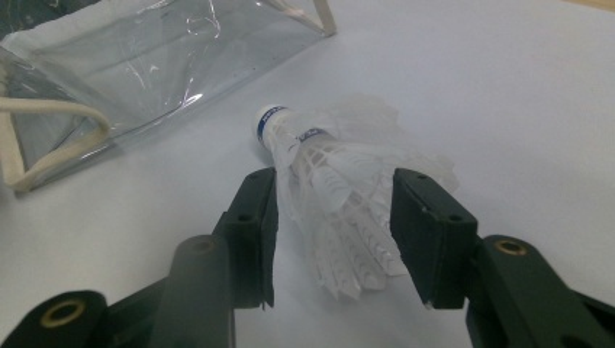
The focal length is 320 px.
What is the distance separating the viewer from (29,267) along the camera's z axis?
160mm

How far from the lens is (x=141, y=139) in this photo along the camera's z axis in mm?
208

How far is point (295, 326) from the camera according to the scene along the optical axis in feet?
0.407

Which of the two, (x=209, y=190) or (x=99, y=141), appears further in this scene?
(x=99, y=141)

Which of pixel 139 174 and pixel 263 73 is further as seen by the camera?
pixel 263 73

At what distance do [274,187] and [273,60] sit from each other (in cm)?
17.5

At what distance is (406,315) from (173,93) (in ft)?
0.683

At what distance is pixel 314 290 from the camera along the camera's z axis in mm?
132

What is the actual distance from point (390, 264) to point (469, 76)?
137 mm

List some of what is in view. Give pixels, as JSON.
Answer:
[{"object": "shuttlecock", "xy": [329, 189]}]

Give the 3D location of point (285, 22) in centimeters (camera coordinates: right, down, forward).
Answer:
(-1.9, -13.2, 27.3)

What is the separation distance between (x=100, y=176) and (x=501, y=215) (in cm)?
22.0

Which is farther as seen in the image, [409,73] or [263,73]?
[263,73]

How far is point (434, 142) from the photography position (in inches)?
6.68

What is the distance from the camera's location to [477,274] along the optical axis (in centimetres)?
6.7

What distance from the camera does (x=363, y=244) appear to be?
5.44 inches

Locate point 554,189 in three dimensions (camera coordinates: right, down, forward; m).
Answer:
(0.114, 0.007, 0.143)

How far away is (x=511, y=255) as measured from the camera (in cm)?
6.3
